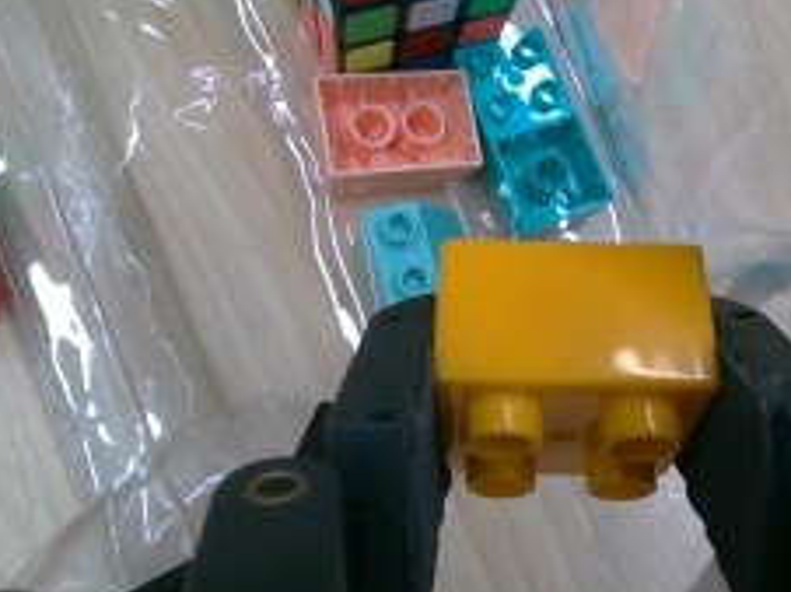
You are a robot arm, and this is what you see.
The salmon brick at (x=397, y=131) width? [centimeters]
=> The salmon brick at (x=397, y=131) is roughly 4.6 cm across.
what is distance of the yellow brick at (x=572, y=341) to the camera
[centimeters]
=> The yellow brick at (x=572, y=341) lies at roughly 8.3 cm from the camera.
